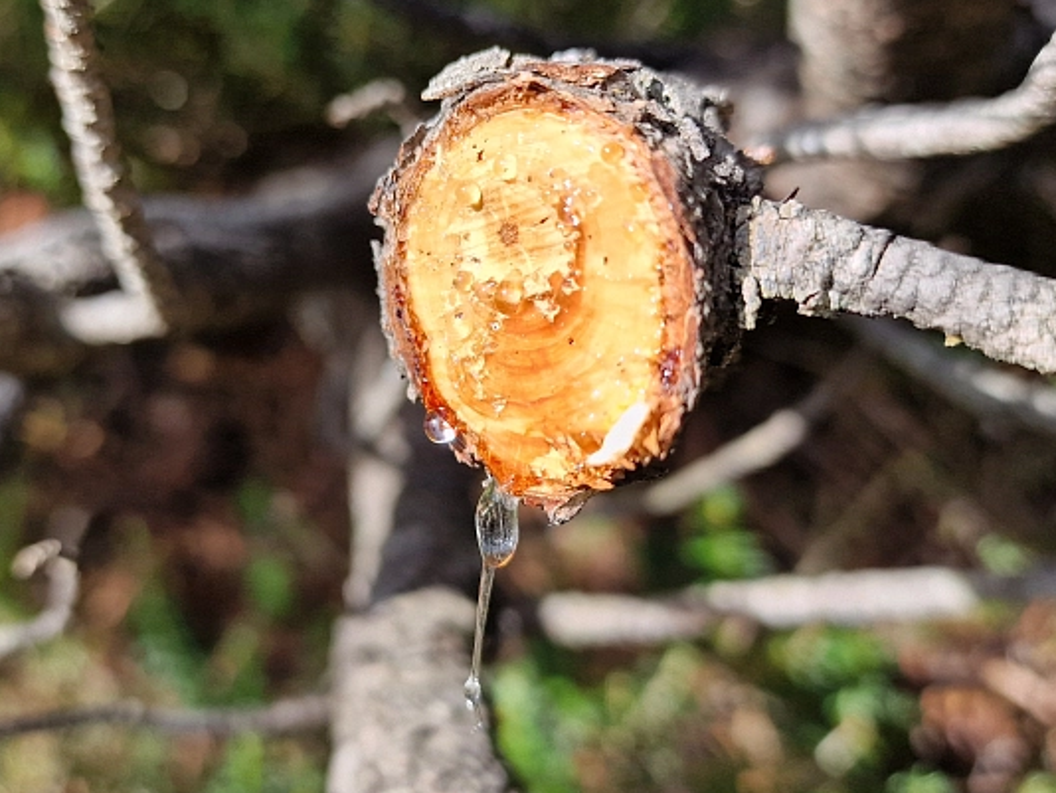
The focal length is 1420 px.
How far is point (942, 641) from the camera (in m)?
0.240
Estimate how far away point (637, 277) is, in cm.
11.6
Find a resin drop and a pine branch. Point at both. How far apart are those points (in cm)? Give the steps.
Resin drop: pixel (493, 558), depth ≈ 14.9 cm
Pine branch: pixel (973, 596), depth ≈ 18.9 cm
Gap in the image plane ≈ 6.6 cm
Depth gap = 18.9 - 14.9 = 4.0 cm
Straight-line distance = √(gap in the image plane² + depth gap²) = √(6.6² + 4.0²) = 7.7 cm
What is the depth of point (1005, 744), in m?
0.235
